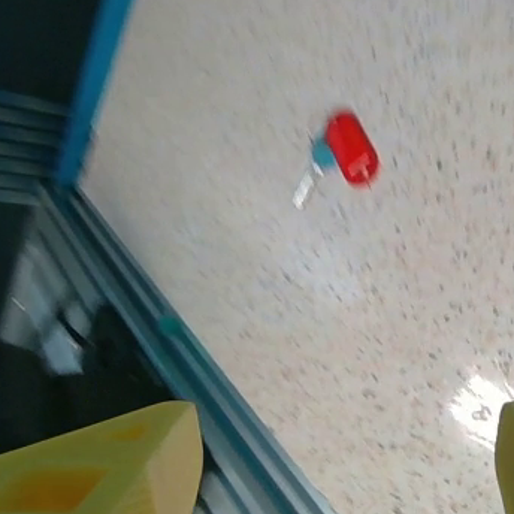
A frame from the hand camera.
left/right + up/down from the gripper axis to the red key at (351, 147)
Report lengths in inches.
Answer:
Move the gripper 0.2 in right and 1.5 in down.
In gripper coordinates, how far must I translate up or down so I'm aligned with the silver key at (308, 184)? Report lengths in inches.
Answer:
Shift 2.7 in down.
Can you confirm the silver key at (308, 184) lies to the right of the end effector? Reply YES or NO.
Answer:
NO.
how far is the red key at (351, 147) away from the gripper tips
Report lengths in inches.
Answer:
About 9.6 in straight-line.
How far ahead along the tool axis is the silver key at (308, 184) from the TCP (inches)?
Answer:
That'd be 10.1 in.
